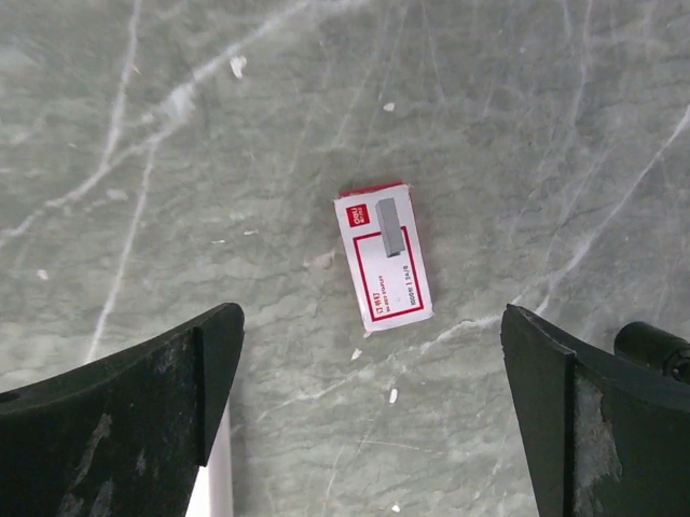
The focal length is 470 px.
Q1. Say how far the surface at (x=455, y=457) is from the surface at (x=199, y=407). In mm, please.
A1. 187 mm or so.

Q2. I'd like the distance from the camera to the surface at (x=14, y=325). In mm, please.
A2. The depth is 248 mm.

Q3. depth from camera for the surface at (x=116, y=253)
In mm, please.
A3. It's roughly 244 mm from the lens.

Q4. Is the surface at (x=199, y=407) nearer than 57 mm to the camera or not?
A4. no

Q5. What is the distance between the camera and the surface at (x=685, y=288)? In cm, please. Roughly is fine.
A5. Maybe 25 cm.

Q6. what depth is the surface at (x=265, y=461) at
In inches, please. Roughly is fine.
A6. It's roughly 10 in from the lens.

